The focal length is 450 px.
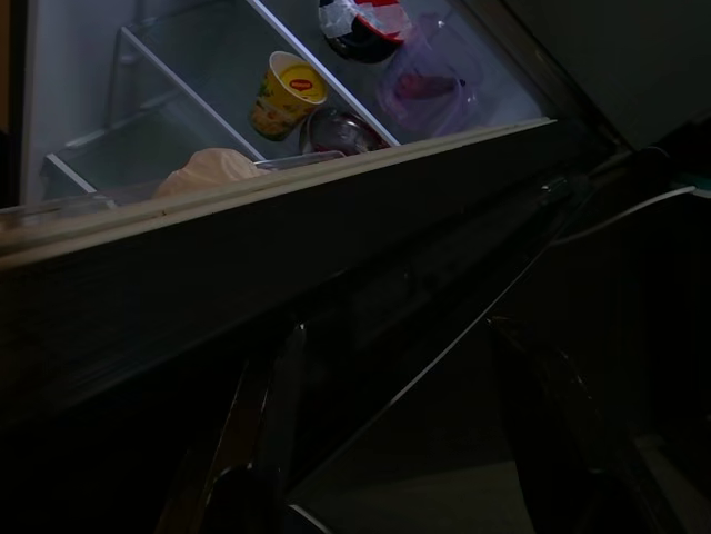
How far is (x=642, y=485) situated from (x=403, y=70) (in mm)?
518

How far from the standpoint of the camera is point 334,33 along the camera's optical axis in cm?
50.1

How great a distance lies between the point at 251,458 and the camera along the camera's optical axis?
6.8cm

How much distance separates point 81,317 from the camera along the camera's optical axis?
0.08 m

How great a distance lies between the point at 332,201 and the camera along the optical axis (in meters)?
0.13

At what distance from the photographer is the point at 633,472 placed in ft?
0.20

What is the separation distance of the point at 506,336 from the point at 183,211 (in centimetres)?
7.2

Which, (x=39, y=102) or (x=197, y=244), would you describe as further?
(x=39, y=102)

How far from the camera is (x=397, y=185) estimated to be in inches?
6.04

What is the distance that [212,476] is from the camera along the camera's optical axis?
2.54 inches

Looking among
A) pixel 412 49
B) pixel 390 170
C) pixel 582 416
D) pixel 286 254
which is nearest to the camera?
pixel 582 416

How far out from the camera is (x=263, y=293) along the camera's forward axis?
99 mm

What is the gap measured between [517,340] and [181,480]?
6.3 cm

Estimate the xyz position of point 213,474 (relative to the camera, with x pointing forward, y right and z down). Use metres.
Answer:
(0.065, -0.021, 0.031)

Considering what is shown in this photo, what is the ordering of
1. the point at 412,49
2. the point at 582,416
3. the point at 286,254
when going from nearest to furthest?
1. the point at 582,416
2. the point at 286,254
3. the point at 412,49

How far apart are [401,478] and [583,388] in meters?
0.89

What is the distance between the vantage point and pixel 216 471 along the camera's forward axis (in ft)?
0.21

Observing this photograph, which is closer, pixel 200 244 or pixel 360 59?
pixel 200 244

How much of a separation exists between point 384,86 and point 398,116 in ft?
0.13

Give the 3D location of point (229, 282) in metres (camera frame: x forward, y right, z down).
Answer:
(0.094, -0.027, 0.004)

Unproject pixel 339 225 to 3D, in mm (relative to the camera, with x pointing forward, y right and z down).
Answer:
(127, -5, -10)

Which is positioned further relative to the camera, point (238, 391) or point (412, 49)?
point (412, 49)

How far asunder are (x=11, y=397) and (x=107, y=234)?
3.1cm
